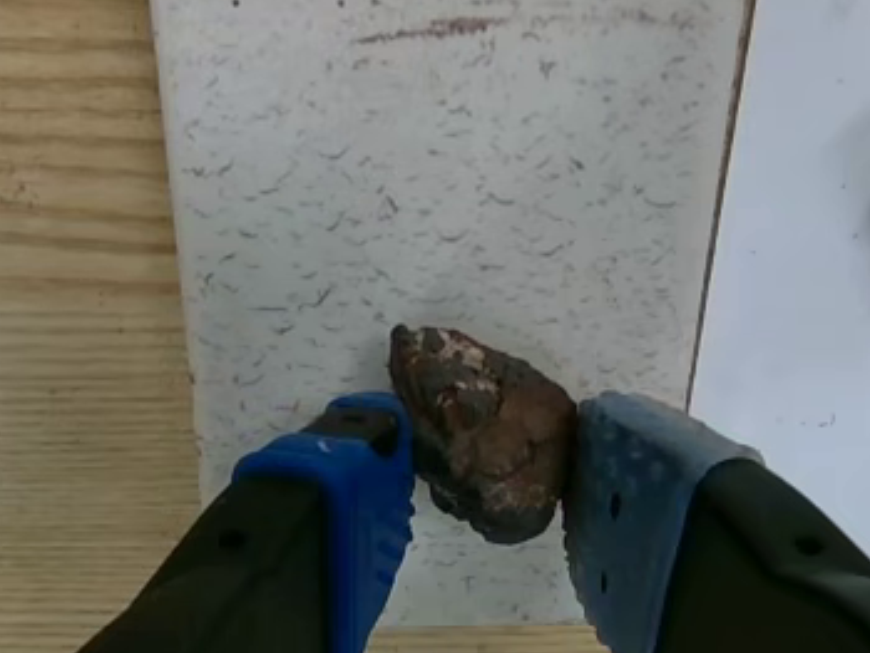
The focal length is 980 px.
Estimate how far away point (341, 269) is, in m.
0.11
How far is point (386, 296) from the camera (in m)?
0.11
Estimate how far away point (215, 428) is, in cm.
11.9
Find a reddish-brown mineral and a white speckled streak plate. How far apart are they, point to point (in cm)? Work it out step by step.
Reddish-brown mineral: pixel (493, 425), depth ≈ 12.4 cm
White speckled streak plate: pixel (451, 48), depth ≈ 10.1 cm
Difference in the image plane ≈ 3.9 cm
Depth difference = 12.4 - 10.1 = 2.3 cm
Distance = sqrt(difference in the image plane^2 + depth difference^2) = sqrt(3.9^2 + 2.3^2) = 4.5 cm
